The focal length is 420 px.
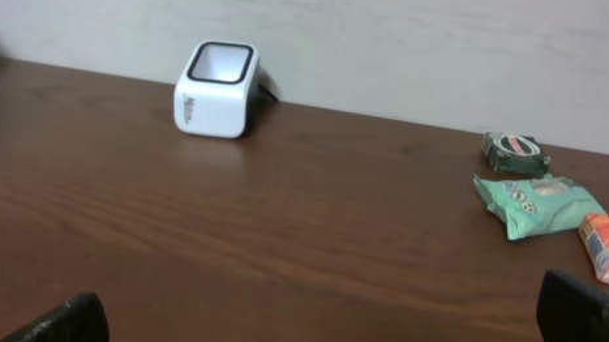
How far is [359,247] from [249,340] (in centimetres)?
12.9

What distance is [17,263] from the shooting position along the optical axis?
0.329 meters

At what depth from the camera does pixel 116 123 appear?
0.542 metres

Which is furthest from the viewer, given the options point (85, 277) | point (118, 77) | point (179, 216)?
point (118, 77)

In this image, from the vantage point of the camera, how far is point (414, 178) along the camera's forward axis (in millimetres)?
479

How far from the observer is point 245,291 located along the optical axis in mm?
321

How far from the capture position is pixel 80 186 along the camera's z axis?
0.422 m

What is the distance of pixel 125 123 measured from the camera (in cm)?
54.3

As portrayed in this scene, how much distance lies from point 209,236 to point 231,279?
55mm

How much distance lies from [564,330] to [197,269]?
0.956 feet

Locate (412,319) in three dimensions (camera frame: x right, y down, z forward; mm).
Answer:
(79, 108, 308)

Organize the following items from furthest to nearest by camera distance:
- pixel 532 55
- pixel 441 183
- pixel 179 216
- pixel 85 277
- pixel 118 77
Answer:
pixel 118 77 > pixel 532 55 > pixel 441 183 > pixel 179 216 > pixel 85 277

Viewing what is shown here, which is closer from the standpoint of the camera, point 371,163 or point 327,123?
point 371,163

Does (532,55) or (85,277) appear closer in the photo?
(85,277)

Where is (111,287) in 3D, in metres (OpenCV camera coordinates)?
(-0.143, 0.086, 0.315)

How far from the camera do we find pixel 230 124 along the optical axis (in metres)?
0.513

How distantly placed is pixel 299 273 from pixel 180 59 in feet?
1.433

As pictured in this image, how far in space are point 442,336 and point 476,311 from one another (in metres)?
0.040

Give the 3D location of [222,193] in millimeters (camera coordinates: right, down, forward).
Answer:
(-82, 23, 425)

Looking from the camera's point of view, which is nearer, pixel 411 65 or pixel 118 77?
pixel 411 65

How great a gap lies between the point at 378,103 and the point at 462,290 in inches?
13.11

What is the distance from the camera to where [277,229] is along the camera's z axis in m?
0.385

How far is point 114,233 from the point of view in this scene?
36.5cm
